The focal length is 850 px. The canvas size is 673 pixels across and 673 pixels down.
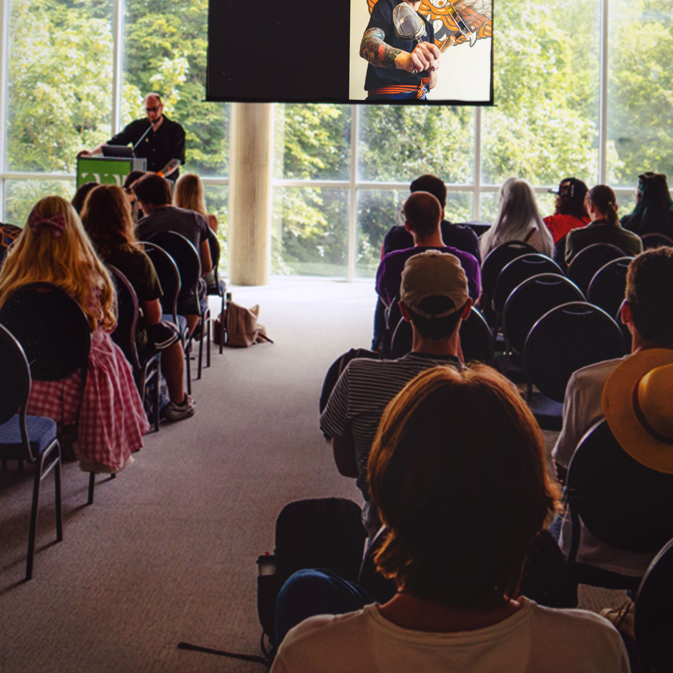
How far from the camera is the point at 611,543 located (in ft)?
6.79

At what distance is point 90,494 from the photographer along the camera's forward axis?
12.1ft

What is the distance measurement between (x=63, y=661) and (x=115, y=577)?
21.0 inches

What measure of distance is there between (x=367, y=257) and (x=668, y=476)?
8.82m

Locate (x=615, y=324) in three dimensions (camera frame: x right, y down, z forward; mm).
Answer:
(1102, -48, 3300)

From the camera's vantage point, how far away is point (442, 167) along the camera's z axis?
408 inches

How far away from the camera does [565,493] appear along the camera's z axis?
6.85 ft

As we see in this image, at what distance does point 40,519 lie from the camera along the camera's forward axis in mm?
3491

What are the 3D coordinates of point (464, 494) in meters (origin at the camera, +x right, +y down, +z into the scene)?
(0.15, 0.19, 1.02)

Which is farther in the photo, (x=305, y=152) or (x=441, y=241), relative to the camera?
(x=305, y=152)

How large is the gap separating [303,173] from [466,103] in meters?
2.34

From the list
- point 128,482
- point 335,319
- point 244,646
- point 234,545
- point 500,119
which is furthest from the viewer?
point 500,119

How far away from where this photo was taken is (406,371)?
2157 millimetres

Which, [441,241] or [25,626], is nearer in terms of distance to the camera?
[25,626]

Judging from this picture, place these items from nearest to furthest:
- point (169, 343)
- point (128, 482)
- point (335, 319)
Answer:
point (128, 482)
point (169, 343)
point (335, 319)

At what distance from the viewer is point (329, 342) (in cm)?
718

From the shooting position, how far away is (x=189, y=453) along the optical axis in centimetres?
437

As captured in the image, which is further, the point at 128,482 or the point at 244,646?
the point at 128,482

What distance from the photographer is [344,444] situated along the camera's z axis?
2271 mm

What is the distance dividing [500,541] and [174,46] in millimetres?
10414

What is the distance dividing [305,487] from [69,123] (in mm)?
8355

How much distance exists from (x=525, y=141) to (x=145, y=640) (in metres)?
8.66

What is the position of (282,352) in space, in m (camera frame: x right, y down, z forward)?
(-0.42, 0.13, 6.76)
